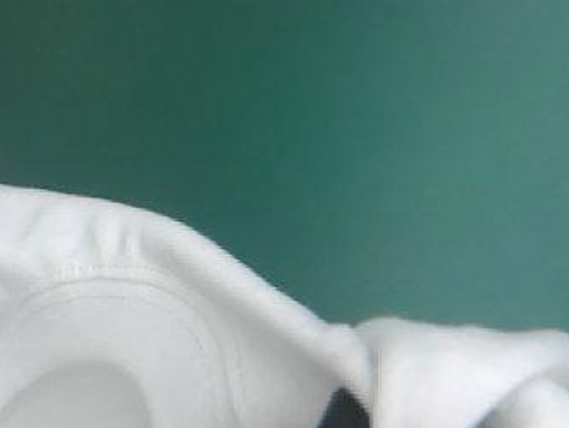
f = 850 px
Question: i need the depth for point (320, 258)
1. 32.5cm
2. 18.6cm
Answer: 1

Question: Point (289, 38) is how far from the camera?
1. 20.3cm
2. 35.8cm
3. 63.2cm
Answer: 2

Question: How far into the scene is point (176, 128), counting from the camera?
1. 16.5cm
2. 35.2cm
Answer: 2

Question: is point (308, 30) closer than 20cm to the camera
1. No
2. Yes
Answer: 1

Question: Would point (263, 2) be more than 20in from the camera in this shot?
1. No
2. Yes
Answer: 1

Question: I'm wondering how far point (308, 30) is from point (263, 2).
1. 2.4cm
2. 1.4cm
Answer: 1

